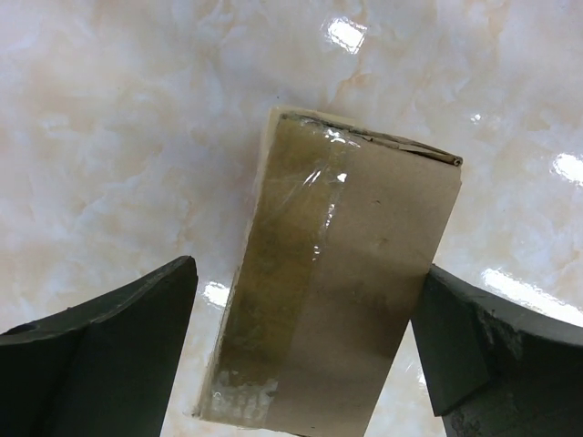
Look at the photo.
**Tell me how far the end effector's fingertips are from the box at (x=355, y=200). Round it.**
5 cm.

